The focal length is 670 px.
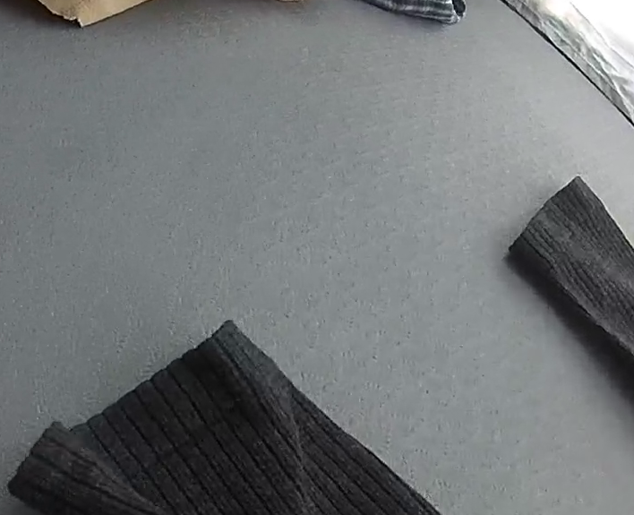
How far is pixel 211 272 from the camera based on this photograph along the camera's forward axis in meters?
0.232

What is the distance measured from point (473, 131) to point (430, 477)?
0.223 metres

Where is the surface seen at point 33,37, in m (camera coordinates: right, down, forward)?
(-0.124, -0.109, 0.282)

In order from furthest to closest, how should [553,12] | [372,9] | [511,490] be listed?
1. [553,12]
2. [372,9]
3. [511,490]

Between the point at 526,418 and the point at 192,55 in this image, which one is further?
the point at 192,55

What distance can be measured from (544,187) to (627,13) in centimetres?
29.6

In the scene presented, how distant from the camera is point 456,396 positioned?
24.3cm

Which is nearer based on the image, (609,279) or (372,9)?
(609,279)

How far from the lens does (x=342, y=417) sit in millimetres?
216

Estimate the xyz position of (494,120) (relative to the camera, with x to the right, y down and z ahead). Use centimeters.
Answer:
(11.0, -8.7, 39.9)

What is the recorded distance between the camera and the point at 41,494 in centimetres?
13.6

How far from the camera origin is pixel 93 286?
20.9 centimetres

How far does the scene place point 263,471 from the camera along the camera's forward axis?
6.62 inches

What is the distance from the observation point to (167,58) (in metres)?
0.305

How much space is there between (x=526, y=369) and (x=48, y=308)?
0.190 meters

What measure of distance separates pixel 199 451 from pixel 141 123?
153mm

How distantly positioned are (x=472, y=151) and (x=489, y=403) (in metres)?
0.160

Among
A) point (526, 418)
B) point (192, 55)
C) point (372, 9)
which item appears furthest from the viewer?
point (372, 9)

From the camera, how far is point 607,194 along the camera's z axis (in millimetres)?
411

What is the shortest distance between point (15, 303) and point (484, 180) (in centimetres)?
24.4

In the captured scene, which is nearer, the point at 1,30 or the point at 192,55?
the point at 1,30

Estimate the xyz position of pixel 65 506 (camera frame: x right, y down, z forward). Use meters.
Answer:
(-0.057, 0.056, 0.136)

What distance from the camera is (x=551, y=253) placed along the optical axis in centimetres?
30.8
